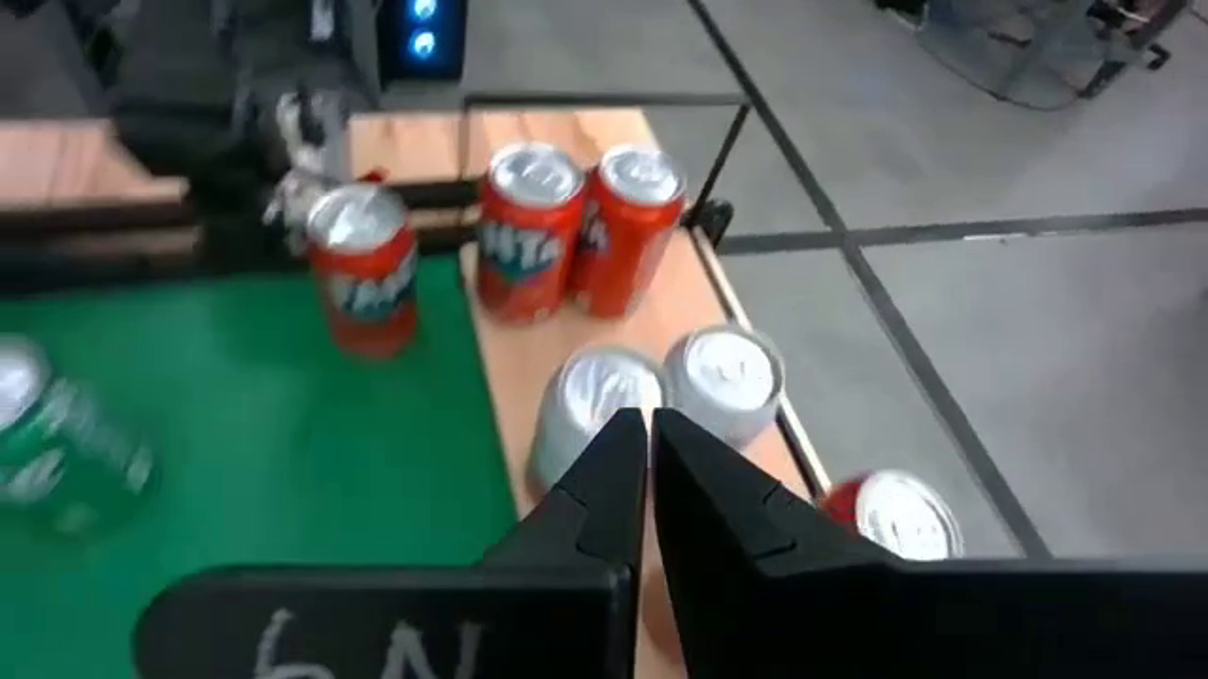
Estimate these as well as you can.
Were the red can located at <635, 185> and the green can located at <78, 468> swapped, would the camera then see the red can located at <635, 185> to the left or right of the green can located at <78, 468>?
Left.

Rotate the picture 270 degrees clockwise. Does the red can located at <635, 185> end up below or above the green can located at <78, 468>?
Above.

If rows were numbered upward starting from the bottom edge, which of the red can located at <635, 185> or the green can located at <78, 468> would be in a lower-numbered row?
The green can.

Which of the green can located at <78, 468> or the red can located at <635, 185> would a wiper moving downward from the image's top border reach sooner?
The red can.

